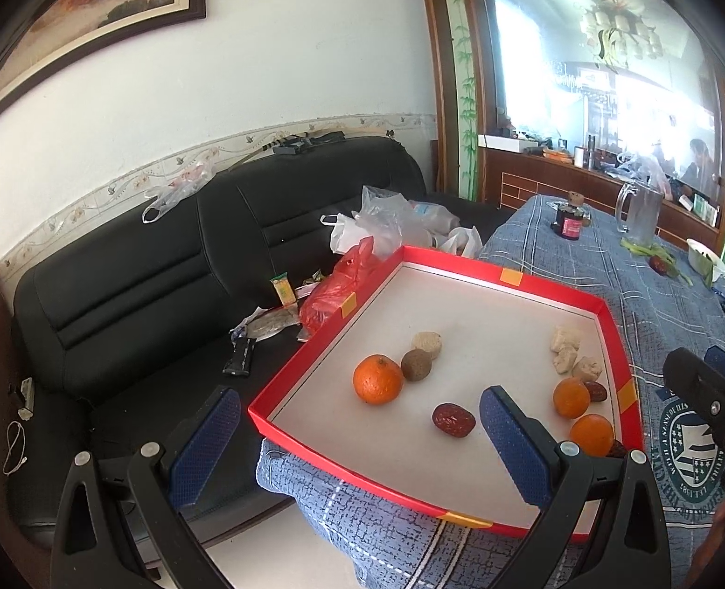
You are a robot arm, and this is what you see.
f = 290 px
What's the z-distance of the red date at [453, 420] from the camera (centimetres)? 15.8 centimetres
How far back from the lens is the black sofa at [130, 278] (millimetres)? 661 millimetres
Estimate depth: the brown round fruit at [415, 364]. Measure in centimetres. 19.4 centimetres
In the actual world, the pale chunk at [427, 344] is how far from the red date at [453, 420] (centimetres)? 6.9 centimetres
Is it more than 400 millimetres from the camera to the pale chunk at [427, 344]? No
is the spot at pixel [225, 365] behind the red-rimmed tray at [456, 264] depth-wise Yes
